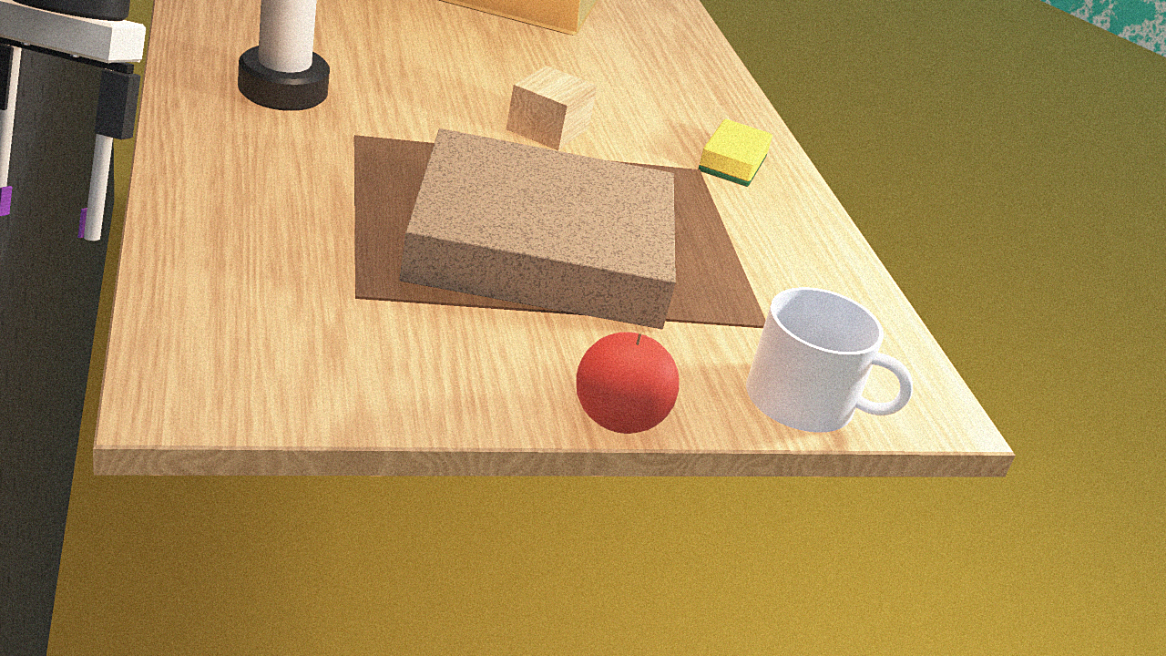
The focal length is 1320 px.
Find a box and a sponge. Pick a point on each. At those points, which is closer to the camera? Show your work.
Box: pixel (544, 230), depth ≈ 112.9 cm
Sponge: pixel (735, 152), depth ≈ 138.0 cm
Compare the depths: 112.9 < 138.0
Answer: box
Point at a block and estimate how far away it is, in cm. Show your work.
Location: (551, 107)
Edges: (512, 92), (589, 122)
Span in pixels = √((589 − 512)² + (122 − 92)²) = 83 px
Real span ≈ 9.0 cm
Depth = focal length × real span ÷ span in pixels = 1320 × 9.0 ÷ 83 = 143.1 cm
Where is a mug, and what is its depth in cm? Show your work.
Location: (816, 374)
Edges: (815, 431), (856, 302)
Span in pixels = √((856 − 815)² + (431 − 302)²) = 135 px
Real span ≈ 11.3 cm
Depth = focal length × real span ÷ span in pixels = 1320 × 11.3 ÷ 135 = 110.5 cm
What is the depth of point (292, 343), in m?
1.020
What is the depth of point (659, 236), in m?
1.157
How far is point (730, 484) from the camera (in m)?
1.948
